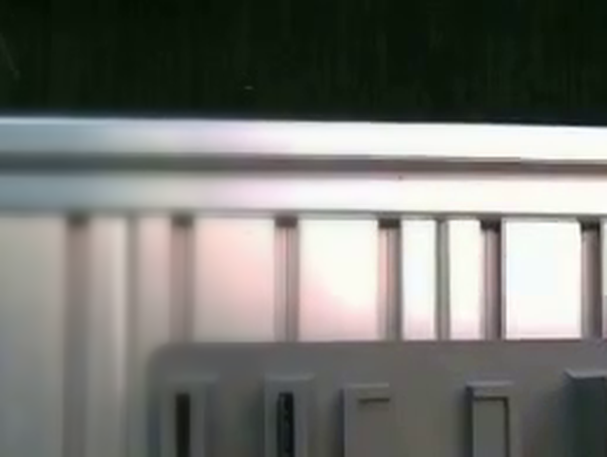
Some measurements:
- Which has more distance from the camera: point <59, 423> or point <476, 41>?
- Point <476, 41>.
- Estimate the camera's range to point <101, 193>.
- 36.2 cm.
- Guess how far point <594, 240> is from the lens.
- 36.2 cm.
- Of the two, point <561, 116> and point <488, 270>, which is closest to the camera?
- Point <488, 270>.
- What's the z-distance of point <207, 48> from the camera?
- 120.1 cm.
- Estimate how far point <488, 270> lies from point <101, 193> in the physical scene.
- 15.1 cm.
